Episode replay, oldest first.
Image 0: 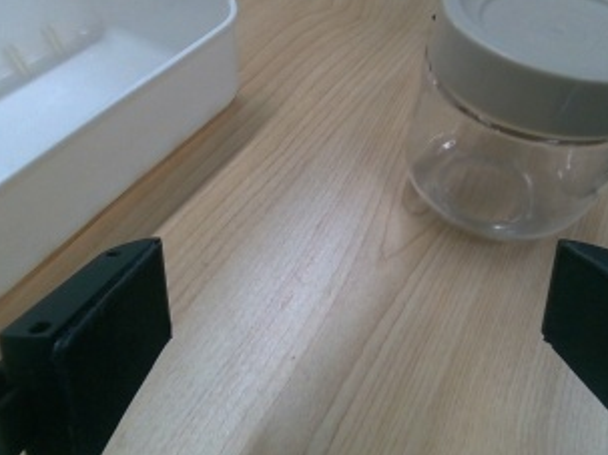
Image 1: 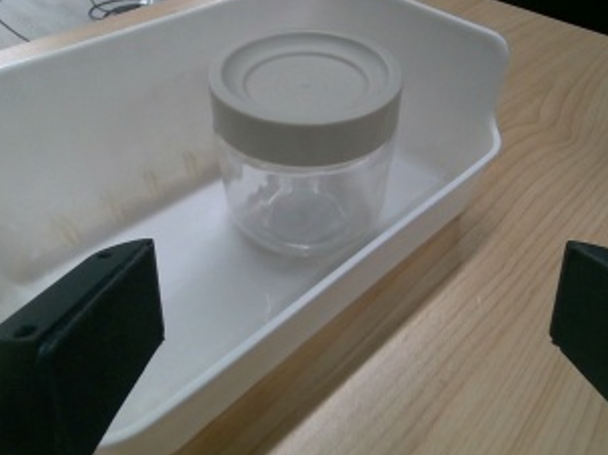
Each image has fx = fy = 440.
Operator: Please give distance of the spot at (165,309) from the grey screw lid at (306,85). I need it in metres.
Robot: 0.122m
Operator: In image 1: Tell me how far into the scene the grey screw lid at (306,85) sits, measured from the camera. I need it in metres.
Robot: 0.181m
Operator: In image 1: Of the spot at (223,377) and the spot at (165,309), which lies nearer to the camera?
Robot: the spot at (223,377)
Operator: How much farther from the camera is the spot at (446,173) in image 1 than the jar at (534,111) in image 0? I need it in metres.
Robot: 0.132m
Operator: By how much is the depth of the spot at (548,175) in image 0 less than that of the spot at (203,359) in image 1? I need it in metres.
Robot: 0.051m
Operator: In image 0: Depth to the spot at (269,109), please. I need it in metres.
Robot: 0.243m
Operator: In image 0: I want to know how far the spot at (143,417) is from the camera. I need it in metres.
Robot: 0.149m
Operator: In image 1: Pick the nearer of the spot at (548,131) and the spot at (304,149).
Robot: the spot at (304,149)
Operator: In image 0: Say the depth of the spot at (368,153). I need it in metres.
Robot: 0.220m
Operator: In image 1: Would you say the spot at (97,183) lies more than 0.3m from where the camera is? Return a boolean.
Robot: false
